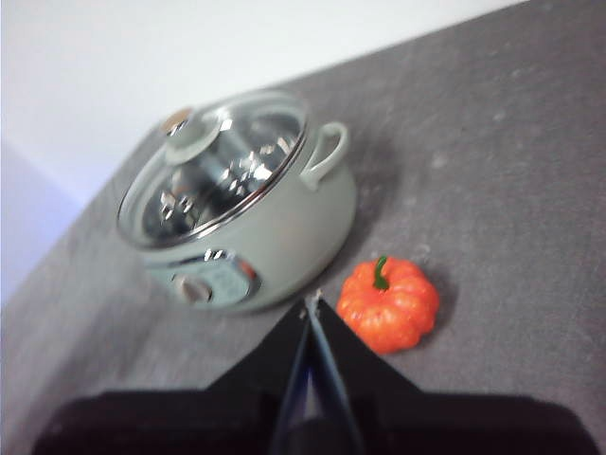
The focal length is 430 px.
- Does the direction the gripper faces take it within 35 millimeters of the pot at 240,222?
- no
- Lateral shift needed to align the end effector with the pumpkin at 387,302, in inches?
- 2.4 inches to the right, approximately.
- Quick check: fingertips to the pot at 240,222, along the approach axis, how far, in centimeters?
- The pot at 240,222: 23.1 centimeters.
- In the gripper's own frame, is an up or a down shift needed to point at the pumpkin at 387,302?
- Shift down.
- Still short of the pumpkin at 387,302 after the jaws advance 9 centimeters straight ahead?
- yes
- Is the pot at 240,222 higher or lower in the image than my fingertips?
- In the image, the pot at 240,222 appears higher than the fingertips.
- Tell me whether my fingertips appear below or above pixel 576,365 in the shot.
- The fingertips appear above pixel 576,365 in the shot.
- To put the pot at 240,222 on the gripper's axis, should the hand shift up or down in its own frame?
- Move down.
